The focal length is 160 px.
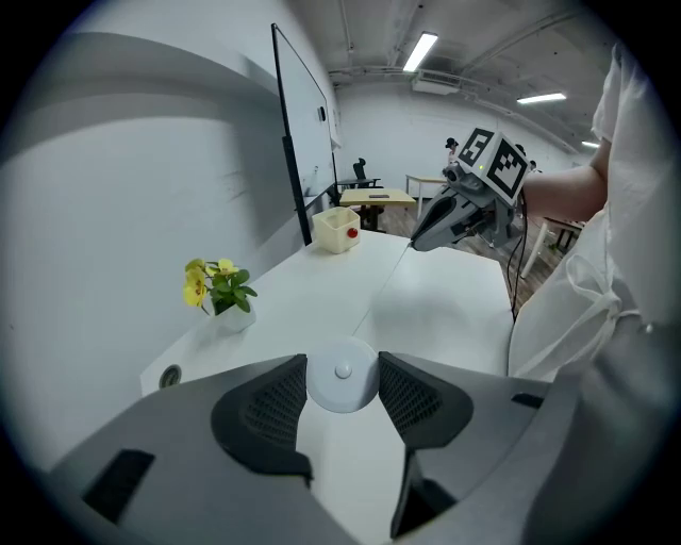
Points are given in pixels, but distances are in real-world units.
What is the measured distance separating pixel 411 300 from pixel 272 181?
43.79 inches

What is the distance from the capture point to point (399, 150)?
10.597 feet

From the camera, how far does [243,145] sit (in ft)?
2.046

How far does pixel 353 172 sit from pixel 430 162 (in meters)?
1.965

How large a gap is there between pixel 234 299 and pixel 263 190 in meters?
0.889

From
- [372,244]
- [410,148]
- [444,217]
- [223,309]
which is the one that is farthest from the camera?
[410,148]

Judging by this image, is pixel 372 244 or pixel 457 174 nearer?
pixel 457 174

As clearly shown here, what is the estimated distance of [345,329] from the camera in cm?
27.7

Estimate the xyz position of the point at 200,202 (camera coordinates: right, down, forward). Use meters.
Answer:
(-0.524, -0.267, 0.458)

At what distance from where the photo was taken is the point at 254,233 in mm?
811

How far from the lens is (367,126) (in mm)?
3071

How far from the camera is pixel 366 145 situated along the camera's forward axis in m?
3.347

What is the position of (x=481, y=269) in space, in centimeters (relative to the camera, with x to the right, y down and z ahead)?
(38.8, -1.1, 35.6)

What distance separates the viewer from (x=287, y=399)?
0.215 ft

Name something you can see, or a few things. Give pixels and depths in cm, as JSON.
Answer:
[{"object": "tape measure", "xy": [343, 374], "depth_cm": 9.0}]

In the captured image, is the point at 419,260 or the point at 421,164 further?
the point at 421,164

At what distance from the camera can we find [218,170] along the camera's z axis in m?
0.516

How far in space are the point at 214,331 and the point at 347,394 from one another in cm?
34.9
